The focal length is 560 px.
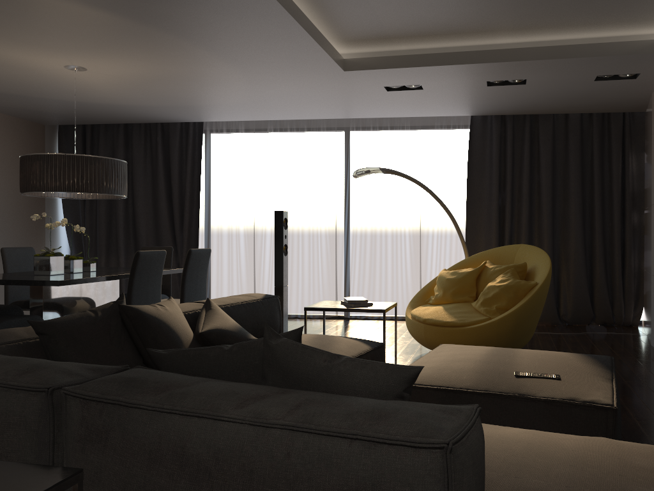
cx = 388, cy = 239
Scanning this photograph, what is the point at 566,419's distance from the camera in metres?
2.35

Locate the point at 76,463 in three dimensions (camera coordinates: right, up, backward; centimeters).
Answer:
(-78, -55, -139)

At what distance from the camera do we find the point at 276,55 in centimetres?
443

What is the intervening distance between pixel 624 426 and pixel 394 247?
4.36 metres

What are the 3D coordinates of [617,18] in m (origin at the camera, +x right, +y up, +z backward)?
(1.69, 1.64, -4.15)

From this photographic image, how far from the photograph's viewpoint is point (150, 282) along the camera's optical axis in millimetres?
4297

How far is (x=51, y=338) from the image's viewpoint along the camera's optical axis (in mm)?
2243

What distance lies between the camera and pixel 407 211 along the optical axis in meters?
7.23

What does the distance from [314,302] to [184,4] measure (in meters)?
4.47

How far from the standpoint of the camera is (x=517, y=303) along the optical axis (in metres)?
4.52

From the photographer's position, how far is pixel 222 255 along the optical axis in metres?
7.43

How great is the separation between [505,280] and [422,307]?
2.98ft

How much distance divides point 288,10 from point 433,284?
307cm

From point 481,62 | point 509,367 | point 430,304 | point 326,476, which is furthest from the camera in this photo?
point 430,304

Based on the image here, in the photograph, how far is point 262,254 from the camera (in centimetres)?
740

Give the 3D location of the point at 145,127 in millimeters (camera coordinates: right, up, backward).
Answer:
(-3195, 1474, -7376)

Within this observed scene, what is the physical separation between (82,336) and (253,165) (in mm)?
5293

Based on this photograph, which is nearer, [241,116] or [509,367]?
[509,367]

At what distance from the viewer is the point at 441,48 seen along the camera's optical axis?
481 centimetres

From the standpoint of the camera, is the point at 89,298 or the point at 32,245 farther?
the point at 32,245

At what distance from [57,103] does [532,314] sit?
5380 mm

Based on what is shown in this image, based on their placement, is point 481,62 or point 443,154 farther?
point 443,154

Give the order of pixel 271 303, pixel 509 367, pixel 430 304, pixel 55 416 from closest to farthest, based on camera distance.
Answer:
pixel 55 416, pixel 509 367, pixel 271 303, pixel 430 304
